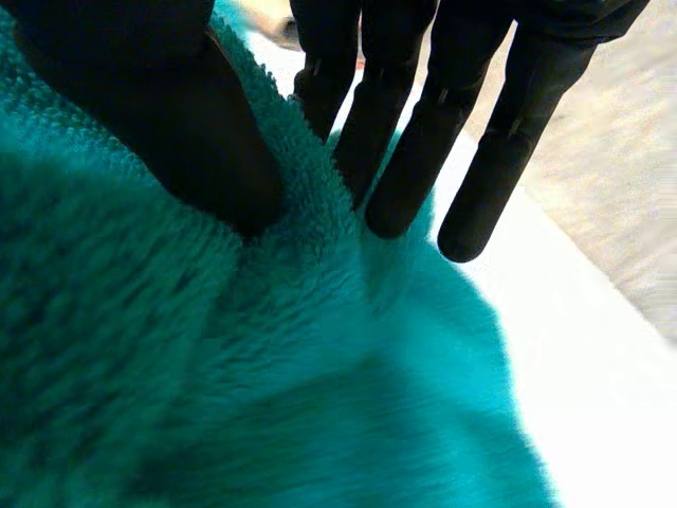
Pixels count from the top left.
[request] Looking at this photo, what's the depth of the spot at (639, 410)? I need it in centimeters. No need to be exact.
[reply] Somewhere near 26 centimeters.
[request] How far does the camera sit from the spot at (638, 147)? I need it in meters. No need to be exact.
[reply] Roughly 0.47 meters.
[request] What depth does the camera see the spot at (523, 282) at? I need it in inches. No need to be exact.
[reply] Approximately 12 inches.
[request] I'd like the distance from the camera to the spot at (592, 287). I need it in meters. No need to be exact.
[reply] Looks like 0.42 meters.
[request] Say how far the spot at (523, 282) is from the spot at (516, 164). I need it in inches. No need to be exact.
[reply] About 8 inches.
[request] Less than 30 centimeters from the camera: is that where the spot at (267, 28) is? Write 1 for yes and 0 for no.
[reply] 0
